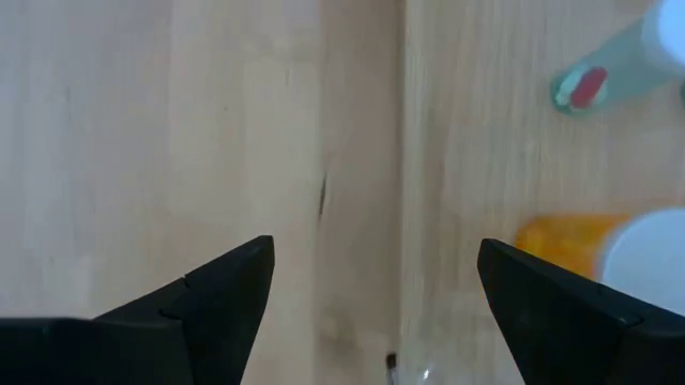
Prompt: If the hand sits mid-frame, which side of it, left or right, has less room to spare because of the bottle seen at x=636, y=62?
(a) left
(b) right
Response: b

Prompt: With pixel x growing to the right, is the bottle seen at x=636, y=62's x-coordinate larger or smaller than the gripper's in the camera image?
(a) larger
(b) smaller
Response: a

Prompt: Would shoving the white cap seen at x=665, y=17 rightward bring it closer to the middle of the picture?
(a) no
(b) yes
Response: a

